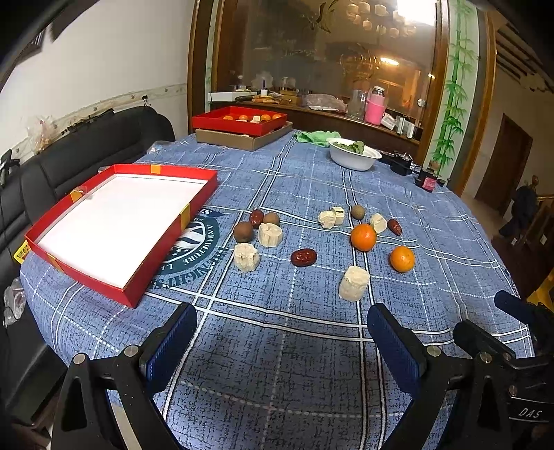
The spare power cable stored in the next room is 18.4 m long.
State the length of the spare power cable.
The spare power cable is 18.4 m long.

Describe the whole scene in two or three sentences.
Black gripper fingers reach over a table covered with a blue cloth patterned with pale lines. Scattered on the cloth are small round orange, brown, reddish and cream items, with a red-edged white tray on the left and a white bowl of something green near the back. Black seating runs along the left side, and a large wood-framed opening or mirror stands behind the table.

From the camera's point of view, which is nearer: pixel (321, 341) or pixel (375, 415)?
Pixel (375, 415) is in front.

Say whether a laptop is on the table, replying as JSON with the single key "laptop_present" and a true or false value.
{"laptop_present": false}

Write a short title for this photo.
Robot gripper over a cluttered table

